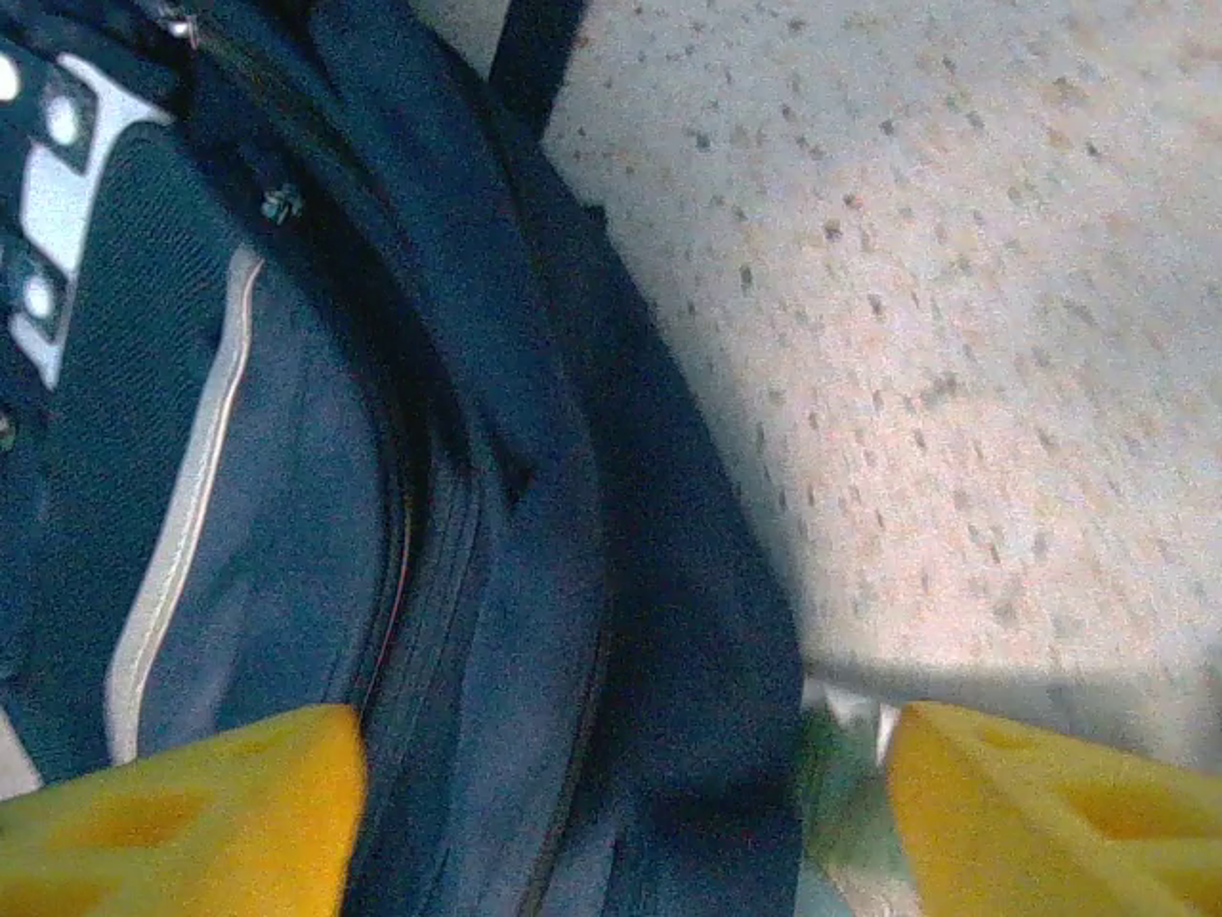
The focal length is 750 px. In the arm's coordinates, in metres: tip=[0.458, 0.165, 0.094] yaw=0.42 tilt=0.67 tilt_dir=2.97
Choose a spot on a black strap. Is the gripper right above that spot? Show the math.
Black strap: pixel (537, 86)
Spot straight below the gripper: (832, 593)
Offset right in the picture ≈ -0.074 m
Offset up in the picture ≈ 0.119 m
Picture right, in the arm's axes = (cos(yaw), sin(yaw)) = (cos(0.42), sin(0.42)) = (0.913, 0.408)
Picture up, in the arm's axes = (-sin(yaw), cos(yaw)) = (-0.408, 0.913)
Move = offset right * picture right + offset up * picture up = -0.074 * (0.913, 0.408) + 0.119 * (-0.408, 0.913) = (-0.116, 0.078) m
Target = tip + move = (0.458, 0.165) + (-0.116, 0.078) = (0.342, 0.243) m
Distance to move = sqrt((-0.116)^2 + 0.078^2) = 0.140 m
Lined up (within 0.02 m)? 0.140 >= 0.02, so no
